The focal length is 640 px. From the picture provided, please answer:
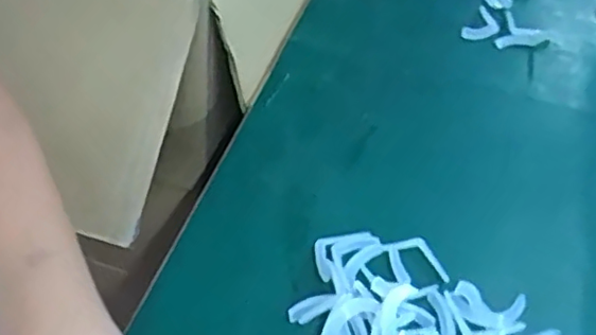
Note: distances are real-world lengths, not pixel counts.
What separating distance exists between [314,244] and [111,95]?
176mm

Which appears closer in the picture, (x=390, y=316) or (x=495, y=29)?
(x=390, y=316)

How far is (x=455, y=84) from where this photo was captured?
0.533 m

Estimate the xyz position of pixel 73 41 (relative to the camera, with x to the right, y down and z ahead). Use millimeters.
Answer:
(-157, -87, 440)

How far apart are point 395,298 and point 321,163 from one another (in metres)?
0.119

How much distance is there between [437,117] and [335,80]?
8.5 cm

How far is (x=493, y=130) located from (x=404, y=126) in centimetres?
6.7

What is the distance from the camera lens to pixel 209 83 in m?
0.499

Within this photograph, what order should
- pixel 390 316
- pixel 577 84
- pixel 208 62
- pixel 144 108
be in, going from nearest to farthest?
pixel 390 316 < pixel 144 108 < pixel 208 62 < pixel 577 84

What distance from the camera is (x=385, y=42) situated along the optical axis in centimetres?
57.4

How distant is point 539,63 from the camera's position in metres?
0.563

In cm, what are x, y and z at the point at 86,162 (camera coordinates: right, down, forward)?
(-15.1, -0.3, 44.3)

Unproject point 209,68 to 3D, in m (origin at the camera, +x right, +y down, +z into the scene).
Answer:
(-0.069, -0.075, 0.492)

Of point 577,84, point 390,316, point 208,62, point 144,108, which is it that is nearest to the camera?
point 390,316

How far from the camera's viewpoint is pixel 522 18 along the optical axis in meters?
0.587

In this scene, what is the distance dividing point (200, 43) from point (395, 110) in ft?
0.509

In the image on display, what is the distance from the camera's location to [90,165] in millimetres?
443

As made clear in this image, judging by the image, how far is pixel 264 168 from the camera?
45.5 centimetres

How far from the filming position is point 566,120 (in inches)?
20.06

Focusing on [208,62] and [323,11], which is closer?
[208,62]

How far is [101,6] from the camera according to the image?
0.433 m

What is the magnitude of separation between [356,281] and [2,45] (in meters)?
0.294

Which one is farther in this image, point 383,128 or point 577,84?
point 577,84
